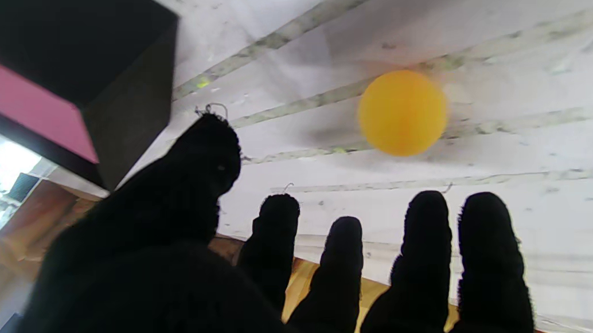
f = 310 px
how far is it point (226, 63) to point (397, 178)
Use centimeters. Tell me briefly.

The actual distance between point (226, 63) and point (397, 178) is close to 13.9 cm.

Work out whether point (226, 63) or point (237, 1) is the more distant one. Tell me briefly.

As for point (226, 63) and point (237, 1), the farther away is point (226, 63).

Is point (404, 30) nearer the camera than point (397, 178) is?

yes

What's the range from the camera to point (184, 119) (centimeters)? Tell me briefly.

Point (184, 119) sits 26.2 cm from the camera.

